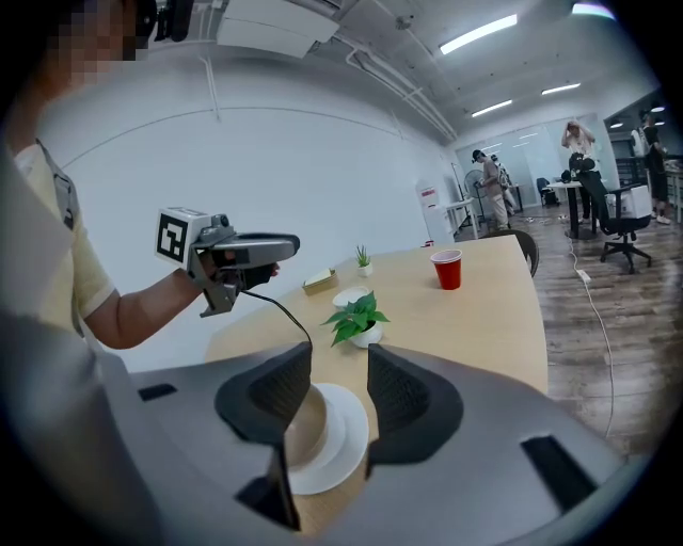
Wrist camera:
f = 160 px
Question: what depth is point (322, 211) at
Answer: 1180 millimeters

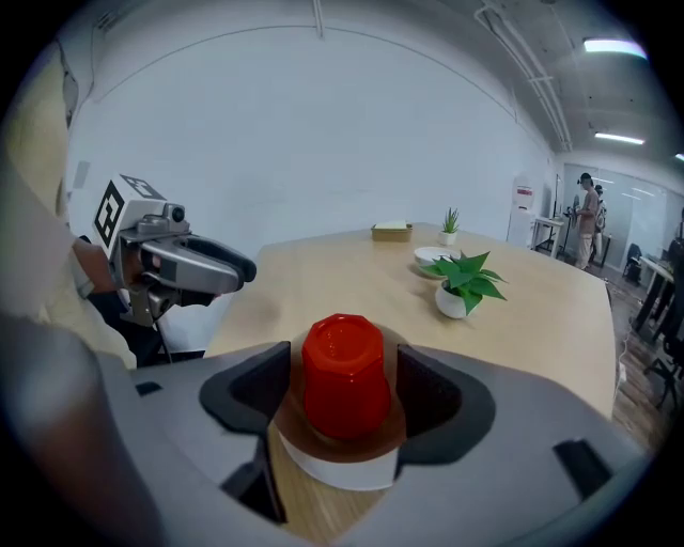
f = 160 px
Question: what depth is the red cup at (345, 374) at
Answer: 68 millimeters

